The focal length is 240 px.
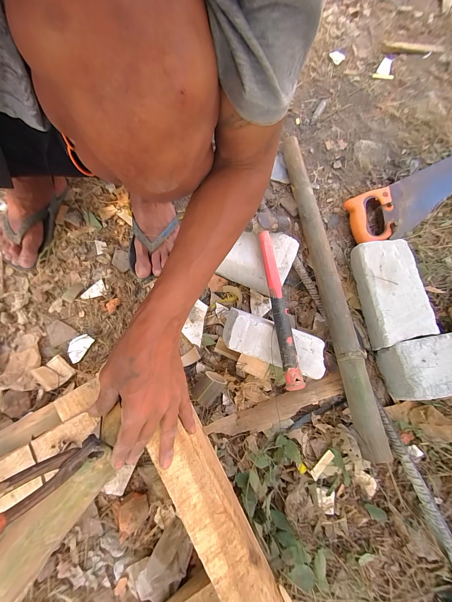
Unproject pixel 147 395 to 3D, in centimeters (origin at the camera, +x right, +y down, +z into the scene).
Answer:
(-8.4, 10.1, 26.0)

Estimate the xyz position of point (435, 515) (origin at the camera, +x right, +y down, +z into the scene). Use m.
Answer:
(0.350, 0.358, 0.406)

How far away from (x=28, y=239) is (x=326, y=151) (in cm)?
73.9

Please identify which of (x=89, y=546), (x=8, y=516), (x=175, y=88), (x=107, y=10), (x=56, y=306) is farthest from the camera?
(x=56, y=306)

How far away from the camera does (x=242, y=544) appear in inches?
11.62

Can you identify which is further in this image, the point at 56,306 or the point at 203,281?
the point at 56,306

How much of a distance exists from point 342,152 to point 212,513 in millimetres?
782

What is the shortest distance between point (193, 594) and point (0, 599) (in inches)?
9.34

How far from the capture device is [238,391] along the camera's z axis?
18.83 inches

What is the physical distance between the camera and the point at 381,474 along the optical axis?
17.90 inches

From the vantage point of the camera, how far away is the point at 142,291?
1.776 ft

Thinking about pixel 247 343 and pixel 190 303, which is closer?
pixel 190 303

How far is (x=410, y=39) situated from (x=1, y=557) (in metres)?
1.45

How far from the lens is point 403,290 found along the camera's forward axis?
46.8cm

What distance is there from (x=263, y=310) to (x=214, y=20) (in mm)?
441

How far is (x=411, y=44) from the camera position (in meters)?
0.75

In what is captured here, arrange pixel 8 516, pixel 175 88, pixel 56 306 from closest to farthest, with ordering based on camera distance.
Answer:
pixel 175 88 → pixel 8 516 → pixel 56 306

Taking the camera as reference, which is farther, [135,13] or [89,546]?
[89,546]

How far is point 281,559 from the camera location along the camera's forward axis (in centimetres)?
39.2

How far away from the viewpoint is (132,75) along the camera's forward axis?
0.458 feet

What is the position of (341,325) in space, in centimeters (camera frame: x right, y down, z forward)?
(21.7, 4.6, 45.7)

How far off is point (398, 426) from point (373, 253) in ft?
1.10

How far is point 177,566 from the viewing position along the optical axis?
1.328 feet
